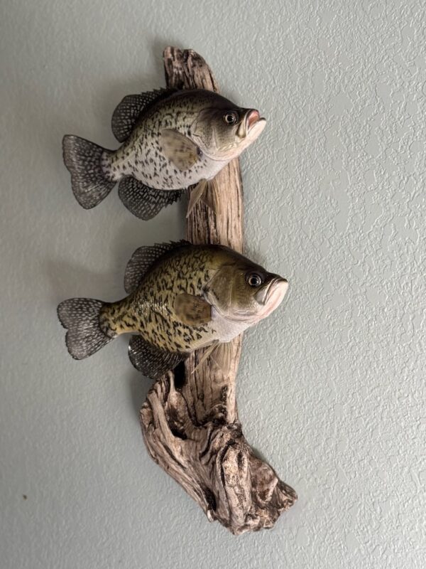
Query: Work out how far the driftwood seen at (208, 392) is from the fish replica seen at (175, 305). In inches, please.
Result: My estimate is 6 inches.
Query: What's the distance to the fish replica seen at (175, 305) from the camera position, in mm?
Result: Its depth is about 1328 millimetres.
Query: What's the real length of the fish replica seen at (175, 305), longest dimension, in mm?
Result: It's about 336 millimetres long.
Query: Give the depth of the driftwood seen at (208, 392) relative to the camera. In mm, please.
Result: Roughly 1389 millimetres.
